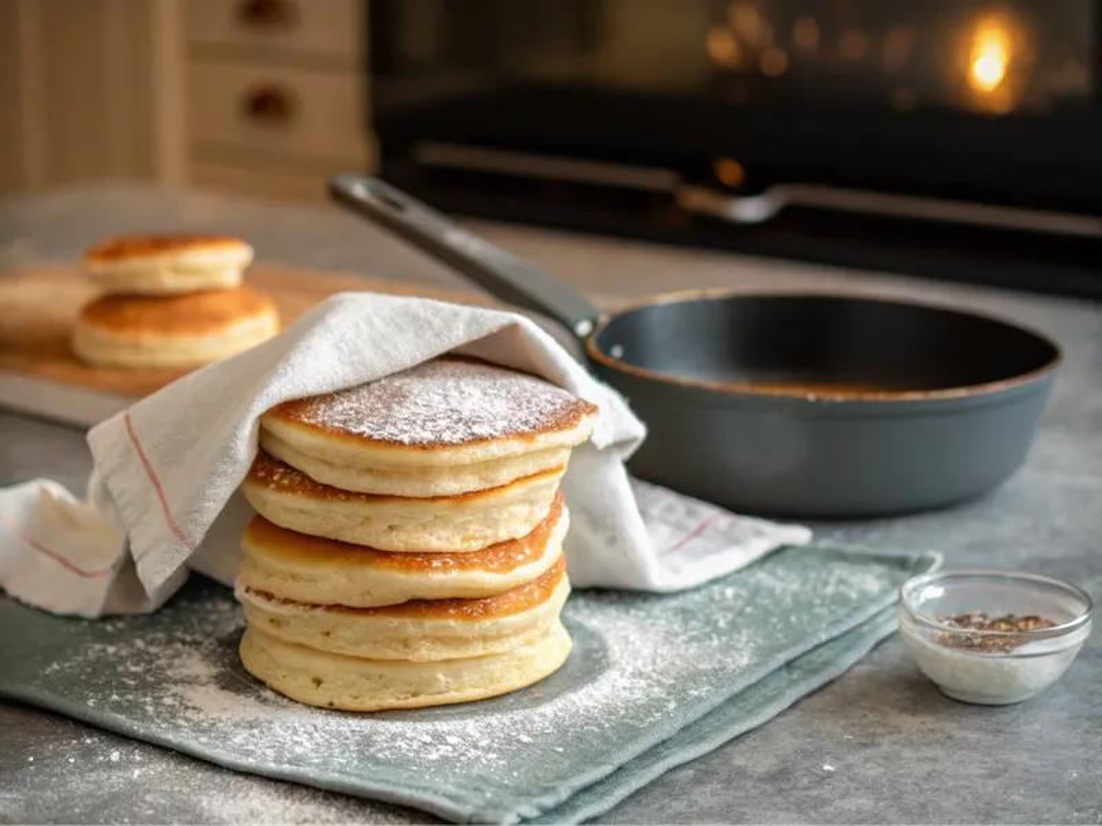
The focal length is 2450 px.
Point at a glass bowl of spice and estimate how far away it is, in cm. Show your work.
Location: (992, 632)
Endpoints: (900, 628), (1088, 635)
Span in the image = sqrt((1088 - 900)**2 + (635 - 628)**2) = 188 px
Actual span ~ 7.0 cm
Depth = focal length * actual span / span in the image = 2450 * 7.0 / 188 = 91.2 cm
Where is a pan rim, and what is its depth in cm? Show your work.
Location: (817, 395)
Endpoints: (586, 337), (1057, 366)
Span in the image = sqrt((1057 - 586)**2 + (366 - 337)**2) = 472 px
Actual span ~ 20.3 cm
Depth = focal length * actual span / span in the image = 2450 * 20.3 / 472 = 105.4 cm
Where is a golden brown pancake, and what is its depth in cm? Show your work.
Location: (431, 431)
Endpoints: (261, 442), (594, 420)
Span in the image = sqrt((594 - 261)**2 + (442 - 420)**2) = 334 px
Actual span ~ 12.1 cm
Depth = focal length * actual span / span in the image = 2450 * 12.1 / 334 = 88.8 cm
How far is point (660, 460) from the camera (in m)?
1.08
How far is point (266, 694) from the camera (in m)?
0.90
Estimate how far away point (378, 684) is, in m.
0.89
